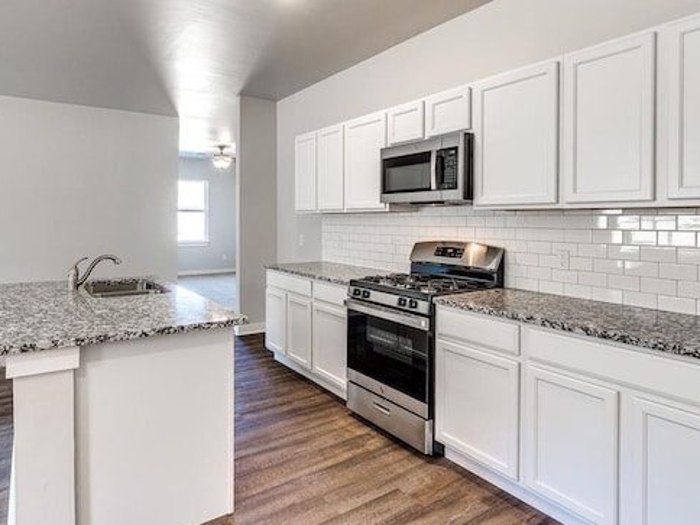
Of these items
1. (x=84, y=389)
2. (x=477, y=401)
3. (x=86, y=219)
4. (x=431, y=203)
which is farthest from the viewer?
(x=86, y=219)

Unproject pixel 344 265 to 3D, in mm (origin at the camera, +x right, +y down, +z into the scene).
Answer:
(-49, 16, 4160)

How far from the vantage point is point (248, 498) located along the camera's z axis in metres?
2.22

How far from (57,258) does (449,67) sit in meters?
4.86

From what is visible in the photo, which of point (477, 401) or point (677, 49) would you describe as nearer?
point (677, 49)

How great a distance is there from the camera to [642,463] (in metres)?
1.71

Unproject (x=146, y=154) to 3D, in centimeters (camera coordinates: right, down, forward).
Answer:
(-264, -142, 578)

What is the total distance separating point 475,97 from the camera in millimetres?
2541

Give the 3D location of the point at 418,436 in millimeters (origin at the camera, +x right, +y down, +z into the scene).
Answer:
(372, 939, 2570)

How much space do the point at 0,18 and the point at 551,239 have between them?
12.5ft

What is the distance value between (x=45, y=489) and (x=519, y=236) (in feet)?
8.22

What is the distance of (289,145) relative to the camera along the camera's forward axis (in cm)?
496

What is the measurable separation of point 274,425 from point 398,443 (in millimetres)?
793

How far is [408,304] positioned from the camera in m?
2.56

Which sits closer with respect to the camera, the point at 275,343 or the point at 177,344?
the point at 177,344

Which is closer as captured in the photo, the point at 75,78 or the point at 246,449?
the point at 246,449

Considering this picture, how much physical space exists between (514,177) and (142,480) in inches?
86.3

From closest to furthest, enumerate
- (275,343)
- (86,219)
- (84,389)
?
(84,389), (275,343), (86,219)

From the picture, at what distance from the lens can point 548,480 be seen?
203cm

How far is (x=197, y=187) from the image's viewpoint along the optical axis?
32.4 feet

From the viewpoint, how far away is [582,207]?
7.01 feet

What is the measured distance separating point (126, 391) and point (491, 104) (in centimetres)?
223

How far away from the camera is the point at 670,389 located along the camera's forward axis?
1.61 metres
